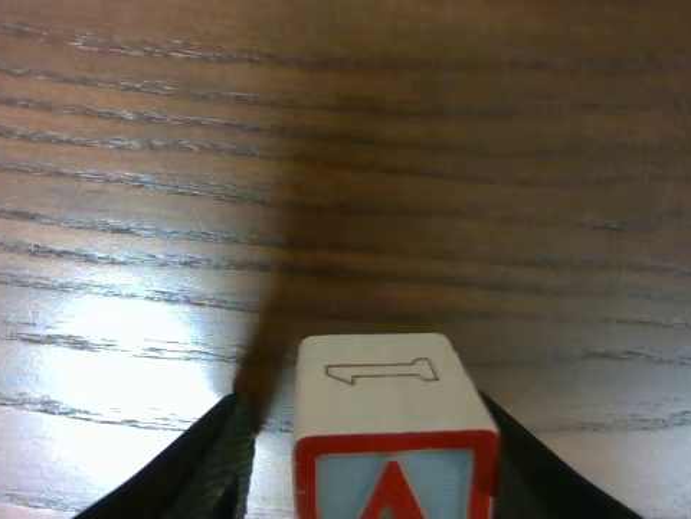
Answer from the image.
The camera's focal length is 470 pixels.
I want to know how far the point at column 687, row 178 is from the camera. Answer in mm.
89 mm

Where along the depth axis is the point at column 347, row 147, counting from the camera? Answer in mm.
83 mm

What distance separates the point at column 154, row 146 from the camera? Answer in mm.
81 mm

distance the point at column 687, row 178 and the point at column 434, row 381
Answer in mm.
63 mm

Work out how far the point at column 434, row 381 is from the camera's viewpoint. Answer in mm.
78 mm

how about the point at column 101, row 144, is it farther than 40 mm from the camera
Yes or no?
Yes

